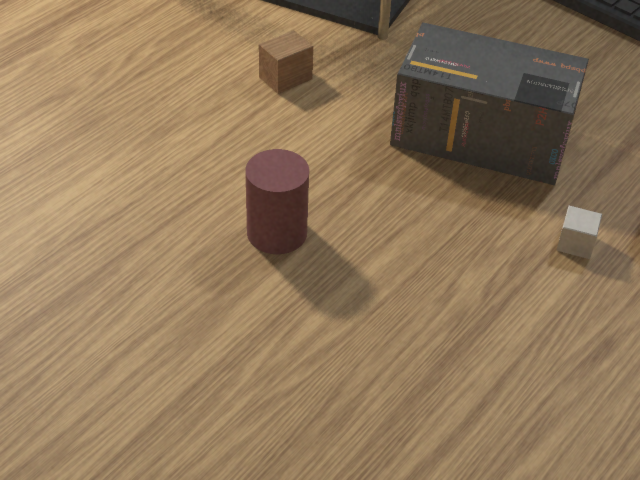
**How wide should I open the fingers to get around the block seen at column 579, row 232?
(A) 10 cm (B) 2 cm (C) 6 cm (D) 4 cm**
B

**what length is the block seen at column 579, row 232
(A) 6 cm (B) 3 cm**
B

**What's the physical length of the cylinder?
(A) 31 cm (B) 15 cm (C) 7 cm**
C

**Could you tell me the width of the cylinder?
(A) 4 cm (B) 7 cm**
A

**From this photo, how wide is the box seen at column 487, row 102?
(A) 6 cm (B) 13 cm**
B

